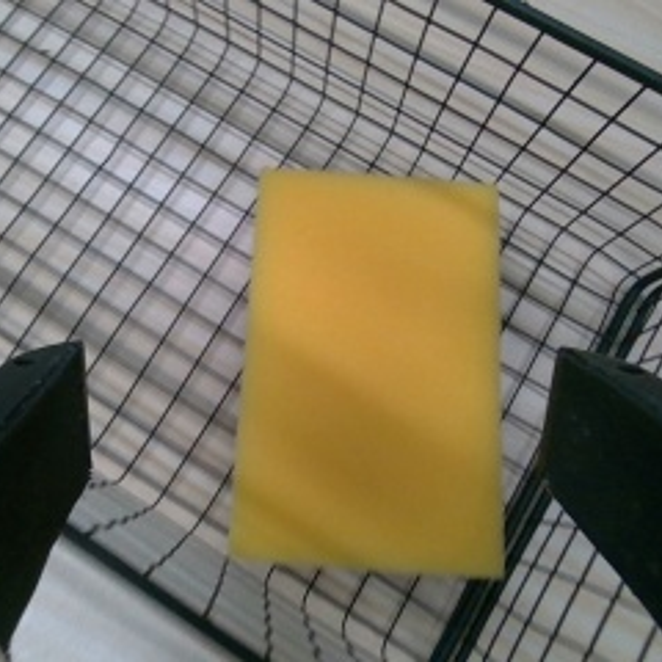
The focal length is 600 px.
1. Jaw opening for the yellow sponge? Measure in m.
0.064
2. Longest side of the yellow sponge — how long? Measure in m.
0.102
